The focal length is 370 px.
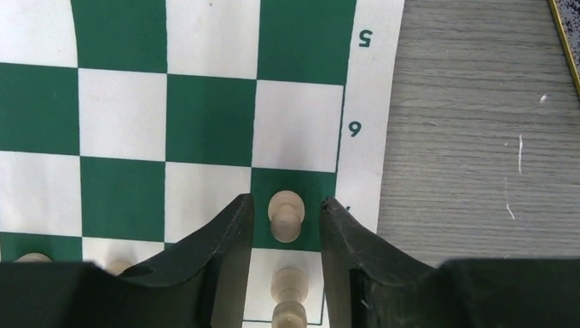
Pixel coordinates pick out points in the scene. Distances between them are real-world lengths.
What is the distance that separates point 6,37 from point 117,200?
7.9 centimetres

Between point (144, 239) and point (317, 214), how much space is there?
7.8cm

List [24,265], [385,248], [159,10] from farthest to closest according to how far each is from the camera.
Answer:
[159,10], [385,248], [24,265]

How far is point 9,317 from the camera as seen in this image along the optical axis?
0.03 m

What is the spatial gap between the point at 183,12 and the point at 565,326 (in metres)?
0.15

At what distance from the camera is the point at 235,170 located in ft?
0.52

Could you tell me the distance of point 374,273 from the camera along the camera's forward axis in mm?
70

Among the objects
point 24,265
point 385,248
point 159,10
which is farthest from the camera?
point 159,10

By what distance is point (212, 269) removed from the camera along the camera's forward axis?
3.06 inches

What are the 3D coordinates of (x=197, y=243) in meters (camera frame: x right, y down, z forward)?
(-0.023, 0.020, 0.094)

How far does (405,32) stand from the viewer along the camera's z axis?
150 millimetres

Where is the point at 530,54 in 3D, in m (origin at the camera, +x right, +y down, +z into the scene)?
(0.100, -0.046, 0.152)

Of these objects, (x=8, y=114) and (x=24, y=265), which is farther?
(x=8, y=114)

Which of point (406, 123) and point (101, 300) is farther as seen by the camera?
point (406, 123)

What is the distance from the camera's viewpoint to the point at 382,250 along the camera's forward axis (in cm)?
8.8

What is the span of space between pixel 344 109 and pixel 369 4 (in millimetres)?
42

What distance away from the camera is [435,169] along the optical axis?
6.34 inches

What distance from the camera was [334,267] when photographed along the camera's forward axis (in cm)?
9.9

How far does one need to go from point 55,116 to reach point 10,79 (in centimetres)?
2.2

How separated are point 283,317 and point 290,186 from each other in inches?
2.08

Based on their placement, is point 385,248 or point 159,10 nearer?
point 385,248

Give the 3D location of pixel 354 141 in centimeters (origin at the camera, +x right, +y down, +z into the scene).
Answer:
(2.7, -0.9, 15.7)

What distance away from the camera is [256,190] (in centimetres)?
16.1
